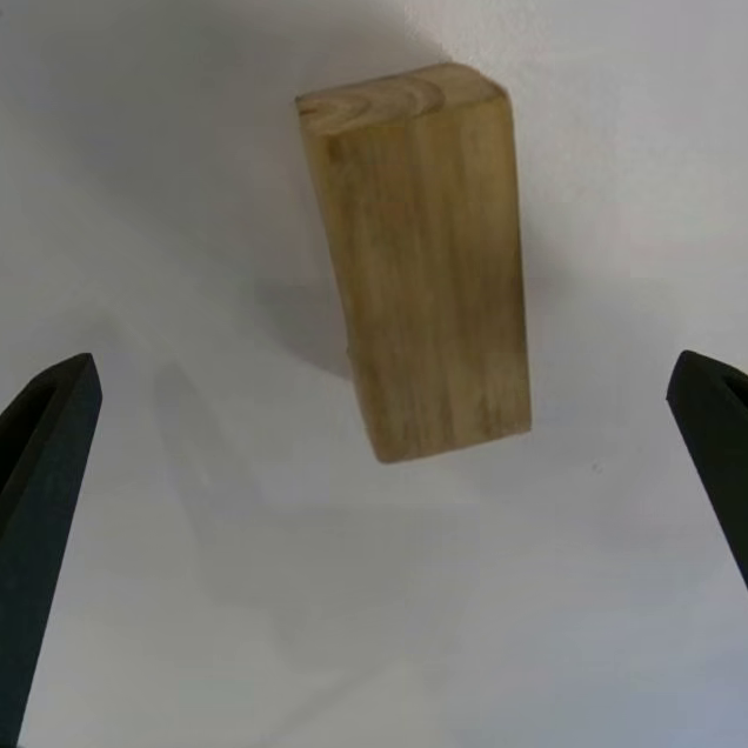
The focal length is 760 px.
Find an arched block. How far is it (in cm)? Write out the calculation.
Position in the image: (421, 266)
Edges: (337, 280), (519, 241)
Size in pixels = √((519 − 337)² + (280 − 241)²) = 186 px
Real size ≈ 2.9 cm
Distance = focal length × real size ÷ size in pixels = 760 × 2.9 ÷ 186 = 11.8 cm
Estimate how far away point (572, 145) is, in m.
0.141
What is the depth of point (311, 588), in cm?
19.5
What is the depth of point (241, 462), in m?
0.171
